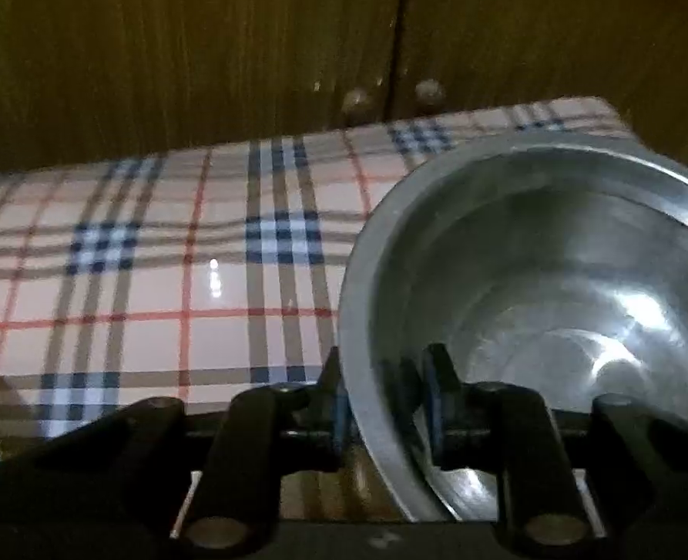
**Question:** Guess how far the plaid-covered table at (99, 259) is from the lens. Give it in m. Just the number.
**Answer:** 0.291

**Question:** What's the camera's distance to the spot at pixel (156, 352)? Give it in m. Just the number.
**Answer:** 0.257

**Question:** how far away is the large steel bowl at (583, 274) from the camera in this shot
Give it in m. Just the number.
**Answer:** 0.202

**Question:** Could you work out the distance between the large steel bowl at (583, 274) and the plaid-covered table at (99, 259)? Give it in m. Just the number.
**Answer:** 0.239

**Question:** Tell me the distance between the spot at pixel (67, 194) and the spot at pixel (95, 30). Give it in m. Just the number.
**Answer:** 0.145

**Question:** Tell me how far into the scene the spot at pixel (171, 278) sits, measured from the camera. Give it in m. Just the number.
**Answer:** 0.283

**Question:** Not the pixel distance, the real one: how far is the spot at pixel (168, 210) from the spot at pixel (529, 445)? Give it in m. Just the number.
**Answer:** 0.282

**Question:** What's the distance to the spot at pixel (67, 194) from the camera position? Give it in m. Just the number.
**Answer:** 0.333

